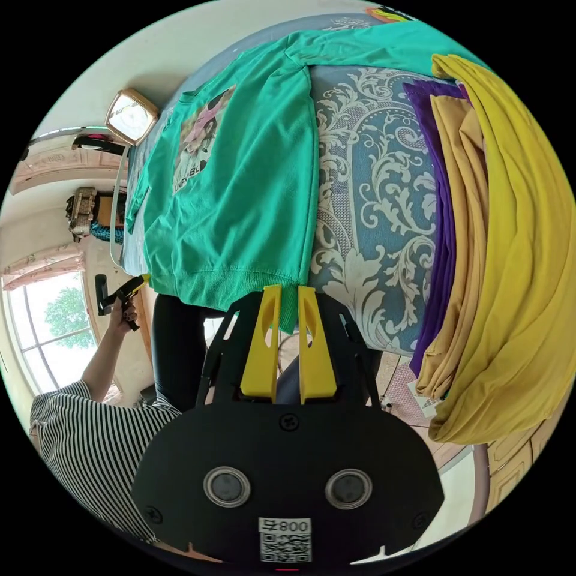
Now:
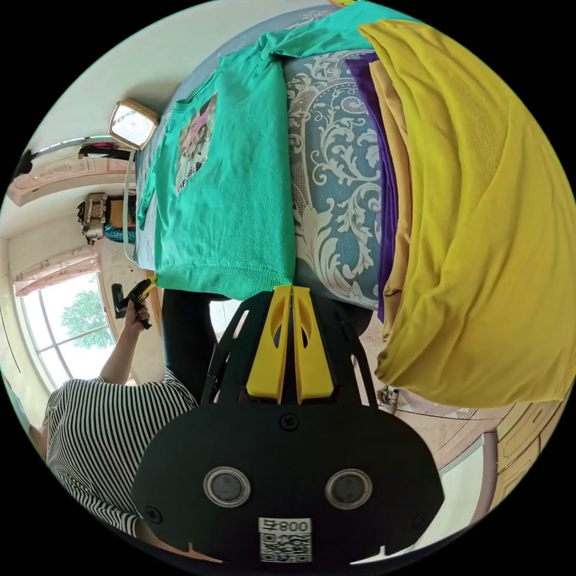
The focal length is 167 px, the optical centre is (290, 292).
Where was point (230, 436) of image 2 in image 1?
on the gripper
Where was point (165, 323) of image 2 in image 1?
[157, 346]
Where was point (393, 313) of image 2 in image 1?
[431, 371]
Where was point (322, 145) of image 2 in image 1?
[374, 179]
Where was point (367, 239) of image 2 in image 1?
[414, 296]
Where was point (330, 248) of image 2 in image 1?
[375, 302]
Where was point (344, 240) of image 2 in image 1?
[391, 295]
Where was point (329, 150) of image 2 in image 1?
[382, 188]
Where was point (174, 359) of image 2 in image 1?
[166, 383]
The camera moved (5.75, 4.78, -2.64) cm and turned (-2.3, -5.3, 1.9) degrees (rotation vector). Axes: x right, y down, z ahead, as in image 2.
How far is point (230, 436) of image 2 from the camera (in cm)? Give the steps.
Match in image 1: it moves with the camera, so can't triangulate
Estimated depth ~ 3.9 cm
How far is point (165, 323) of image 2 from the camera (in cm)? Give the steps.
Match in image 1: (157, 346)
Lens distortion: too large to triangulate
Estimated depth ~ 43.0 cm
